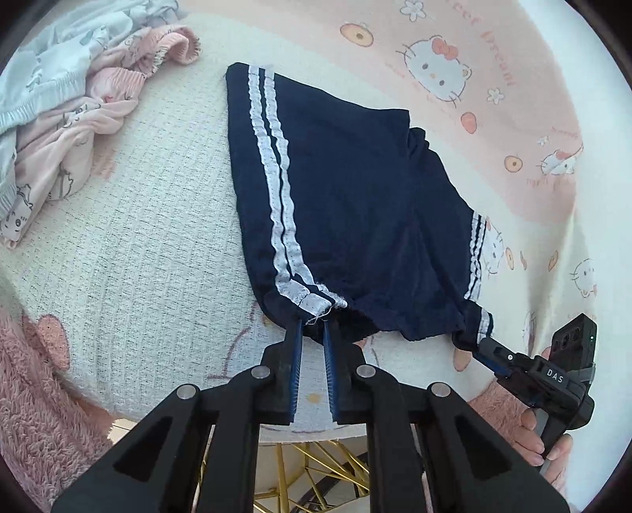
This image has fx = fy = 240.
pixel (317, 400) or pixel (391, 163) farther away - Pixel (391, 163)
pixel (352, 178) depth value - 21 centimetres
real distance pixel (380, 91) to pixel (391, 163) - 16 centimetres
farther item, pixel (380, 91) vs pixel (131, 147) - Pixel (380, 91)
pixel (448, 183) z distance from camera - 30 centimetres
